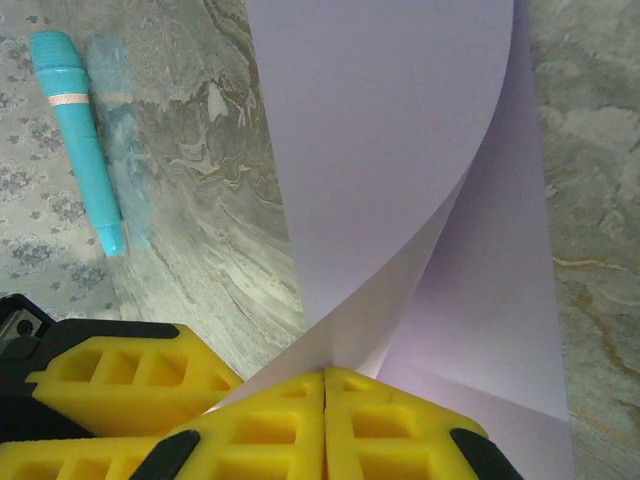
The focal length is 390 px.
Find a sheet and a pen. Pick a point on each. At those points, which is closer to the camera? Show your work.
Sheet: pixel (400, 130), depth: about 10.7 cm
Pen: pixel (80, 130), depth: about 40.7 cm
Depths: 10.7 < 40.7
Closer to the camera: sheet
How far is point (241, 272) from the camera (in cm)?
21.4
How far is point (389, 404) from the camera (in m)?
0.07
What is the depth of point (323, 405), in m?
0.07
